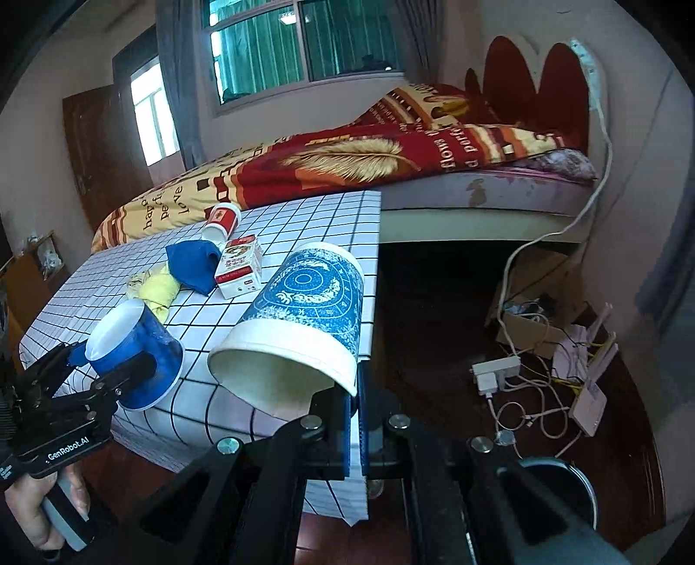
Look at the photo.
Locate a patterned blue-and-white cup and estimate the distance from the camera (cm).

(303, 317), 10 centimetres

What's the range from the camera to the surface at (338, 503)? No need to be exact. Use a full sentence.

The surface at (338, 503) has a depth from the camera of 26 centimetres.

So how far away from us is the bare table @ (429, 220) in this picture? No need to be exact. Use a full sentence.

I can't spot any bare table.

